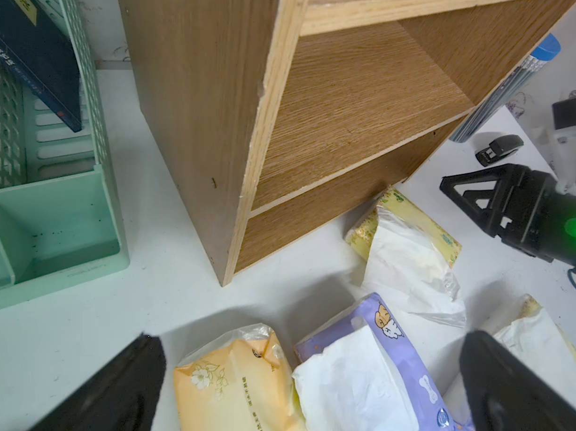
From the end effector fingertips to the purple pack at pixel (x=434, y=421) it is 29 centimetres.
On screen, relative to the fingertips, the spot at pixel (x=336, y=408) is lower.
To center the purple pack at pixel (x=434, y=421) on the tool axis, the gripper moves 11 centimetres to the right and 25 centimetres down.
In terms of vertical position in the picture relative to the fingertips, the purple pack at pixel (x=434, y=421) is further down.
